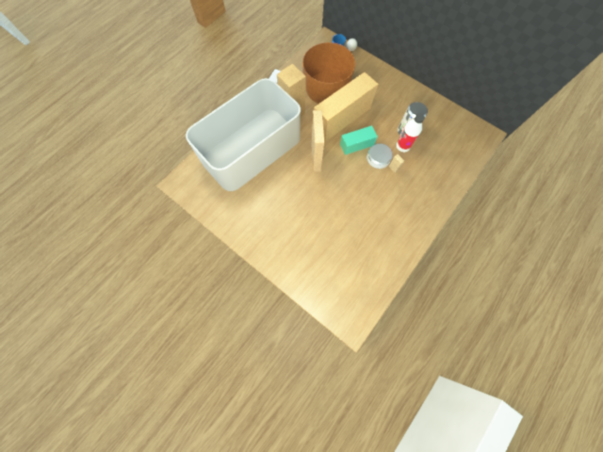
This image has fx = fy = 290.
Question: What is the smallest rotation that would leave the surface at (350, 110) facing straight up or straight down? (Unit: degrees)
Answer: ~89°

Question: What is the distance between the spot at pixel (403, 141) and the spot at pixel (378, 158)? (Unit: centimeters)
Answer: ~10.7 centimetres

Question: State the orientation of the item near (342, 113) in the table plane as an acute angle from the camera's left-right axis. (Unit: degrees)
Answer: ~40°

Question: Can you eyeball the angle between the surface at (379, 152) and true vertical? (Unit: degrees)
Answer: ~90°

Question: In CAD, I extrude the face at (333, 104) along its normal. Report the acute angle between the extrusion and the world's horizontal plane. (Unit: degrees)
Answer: ~90°

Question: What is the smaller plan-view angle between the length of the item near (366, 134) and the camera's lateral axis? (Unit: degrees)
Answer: ~20°

